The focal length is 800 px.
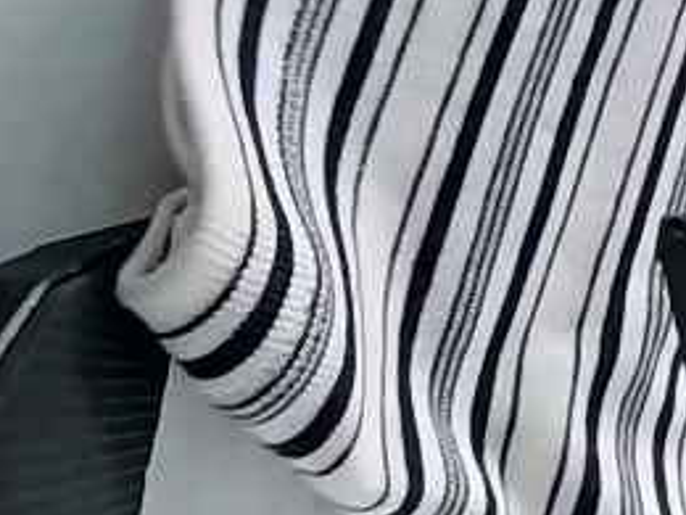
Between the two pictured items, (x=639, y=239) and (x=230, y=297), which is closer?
(x=230, y=297)

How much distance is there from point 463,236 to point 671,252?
0.118ft

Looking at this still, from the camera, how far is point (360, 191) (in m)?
0.107

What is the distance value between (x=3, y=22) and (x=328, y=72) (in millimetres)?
37

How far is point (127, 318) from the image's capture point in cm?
8.4

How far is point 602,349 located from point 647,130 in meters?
0.039

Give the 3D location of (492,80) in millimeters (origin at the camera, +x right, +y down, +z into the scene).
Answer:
(22, -27, 117)

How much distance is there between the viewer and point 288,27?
9.7cm

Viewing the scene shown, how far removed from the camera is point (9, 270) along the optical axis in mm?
77

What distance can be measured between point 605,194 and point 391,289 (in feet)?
0.146

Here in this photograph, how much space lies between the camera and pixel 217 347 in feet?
0.274

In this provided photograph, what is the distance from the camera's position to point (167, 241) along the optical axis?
8.4 centimetres

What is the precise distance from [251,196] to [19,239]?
0.030 meters

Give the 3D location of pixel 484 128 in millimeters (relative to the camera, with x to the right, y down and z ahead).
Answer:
(21, -20, 118)

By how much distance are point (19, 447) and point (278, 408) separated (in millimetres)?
28

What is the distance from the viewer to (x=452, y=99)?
0.375 ft

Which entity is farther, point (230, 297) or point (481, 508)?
point (481, 508)

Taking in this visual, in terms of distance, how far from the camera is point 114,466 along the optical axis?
0.084m

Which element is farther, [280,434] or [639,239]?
[639,239]

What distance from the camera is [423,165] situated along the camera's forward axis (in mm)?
113

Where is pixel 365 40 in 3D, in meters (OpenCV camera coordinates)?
(0.003, -0.029, 0.105)
